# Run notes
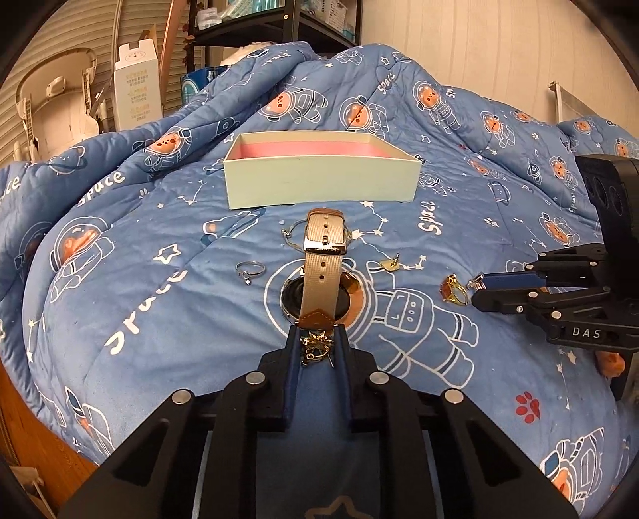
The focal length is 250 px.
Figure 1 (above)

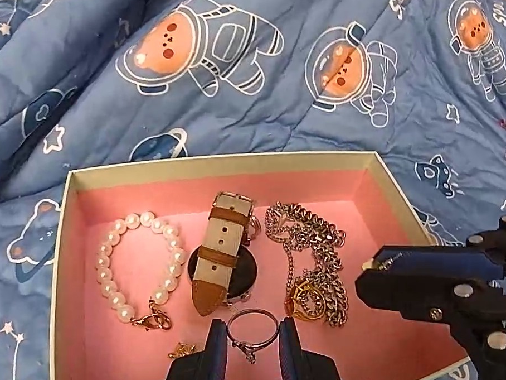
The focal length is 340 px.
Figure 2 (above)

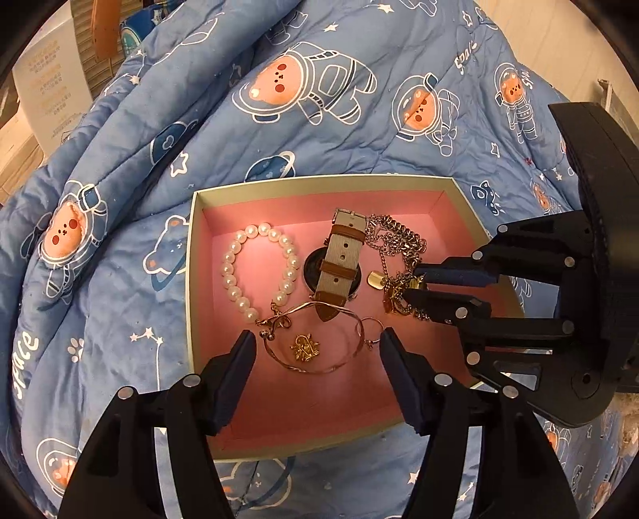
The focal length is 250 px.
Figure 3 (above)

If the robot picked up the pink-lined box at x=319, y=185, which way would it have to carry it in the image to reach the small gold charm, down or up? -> down
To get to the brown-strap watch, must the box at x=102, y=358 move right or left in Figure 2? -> right
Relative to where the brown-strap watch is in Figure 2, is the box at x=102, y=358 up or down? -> down
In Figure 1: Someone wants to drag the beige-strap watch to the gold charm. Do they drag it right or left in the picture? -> right
